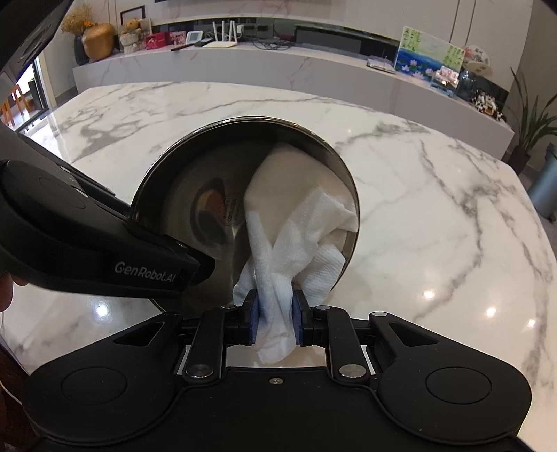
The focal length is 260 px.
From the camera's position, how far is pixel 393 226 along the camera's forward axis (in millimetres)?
250

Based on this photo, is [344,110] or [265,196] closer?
[265,196]

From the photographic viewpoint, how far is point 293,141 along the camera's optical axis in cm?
11.0

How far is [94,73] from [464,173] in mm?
2577

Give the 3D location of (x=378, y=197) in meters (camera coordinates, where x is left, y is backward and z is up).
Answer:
(-0.113, -0.277, 0.042)

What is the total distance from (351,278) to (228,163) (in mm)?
143

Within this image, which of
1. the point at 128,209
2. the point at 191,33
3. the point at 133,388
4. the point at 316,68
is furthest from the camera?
the point at 191,33

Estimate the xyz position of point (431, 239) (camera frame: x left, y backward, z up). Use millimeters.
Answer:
(-163, -243, -5)

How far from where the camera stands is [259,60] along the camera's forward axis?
122.8 cm

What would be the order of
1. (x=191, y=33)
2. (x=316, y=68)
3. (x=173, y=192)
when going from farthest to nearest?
(x=191, y=33) → (x=316, y=68) → (x=173, y=192)

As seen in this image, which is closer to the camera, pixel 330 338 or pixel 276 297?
pixel 330 338

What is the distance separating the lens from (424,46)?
1018 millimetres

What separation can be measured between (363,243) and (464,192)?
0.216 meters

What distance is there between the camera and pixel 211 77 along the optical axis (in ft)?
4.504

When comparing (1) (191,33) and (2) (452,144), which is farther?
(1) (191,33)

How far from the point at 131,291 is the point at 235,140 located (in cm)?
7.5

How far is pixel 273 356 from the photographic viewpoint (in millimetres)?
122

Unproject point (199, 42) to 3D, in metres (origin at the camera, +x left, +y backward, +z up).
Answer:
(0.513, -1.327, 1.277)

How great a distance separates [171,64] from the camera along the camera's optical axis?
4.413 ft

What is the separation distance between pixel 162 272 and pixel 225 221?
5.3 centimetres

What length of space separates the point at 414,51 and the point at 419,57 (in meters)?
0.043

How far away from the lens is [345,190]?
12.0 centimetres

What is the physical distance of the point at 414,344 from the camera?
0.232ft
